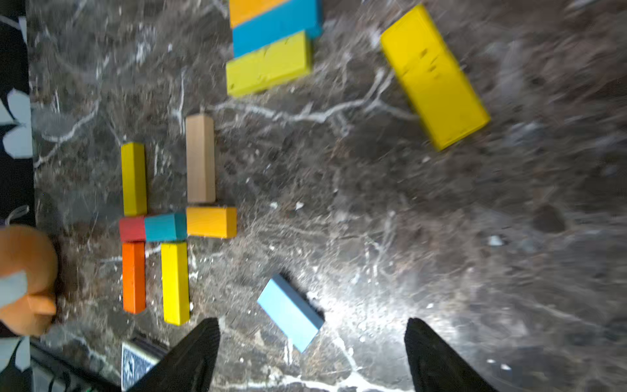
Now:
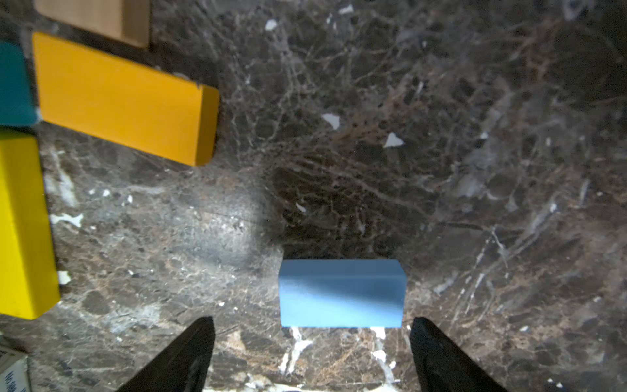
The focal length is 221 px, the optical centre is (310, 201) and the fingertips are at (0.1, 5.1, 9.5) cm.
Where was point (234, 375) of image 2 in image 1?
[262, 368]
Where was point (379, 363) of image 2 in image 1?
[342, 350]
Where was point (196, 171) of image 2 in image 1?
[232, 241]
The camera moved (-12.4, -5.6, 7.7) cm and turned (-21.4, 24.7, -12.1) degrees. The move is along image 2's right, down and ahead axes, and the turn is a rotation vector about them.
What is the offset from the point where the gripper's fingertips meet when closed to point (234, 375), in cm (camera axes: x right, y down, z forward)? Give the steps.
Match in image 1: (262, 368)
Lens distortion: small
Corrected for the turn = (262, 368) rotated by (21.4, -24.7, 12.1) degrees = (136, 261)
Shift in y = 261 - 375 = -114 px
Pixels from centre = 261 - 201 = 60 px
Depth = (focal length · move down - pixels from centre · move ahead) / shift = (221 · (-5.6) - 60 · 7.7) / (-114) = (-1237.6 - 462) / (-114) = -1699.6 / (-114) = 14.9 cm
Right of the camera ≈ -5.1 cm
Down from the camera ≈ 11.0 cm
From the fingertips = (right, down, depth) - fingertips = (-5.1, 11.0, 14.9) - (0.1, 5.1, 9.5) = (-5.2, 5.9, 5.4) cm
Would closing now pinch that exact spot? no
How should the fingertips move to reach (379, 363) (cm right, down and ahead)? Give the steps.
Match in image 1: (342, 350)
Lens distortion: small
Corrected for the turn = (342, 350) rotated by (21.4, -24.7, 12.1) degrees = (226, 248)
Shift in x = 226 - 379 = -153 px
Pixels from centre = 226 - 310 = -84 px
Depth = (focal length · move right - pixels from centre · move ahead) / shift = (221 · (-12.4) - (-84) · 7.7) / (-153) = (-2740.4 - (-646.8)) / (-153) = -2093.6 / (-153) = 13.7 cm
Right of the camera ≈ 4.3 cm
Down from the camera ≈ 9.4 cm
From the fingertips = (right, down, depth) - fingertips = (4.3, 9.4, 13.7) - (0.1, 5.1, 9.5) = (4.2, 4.3, 4.2) cm
Would closing now pinch that exact spot? no
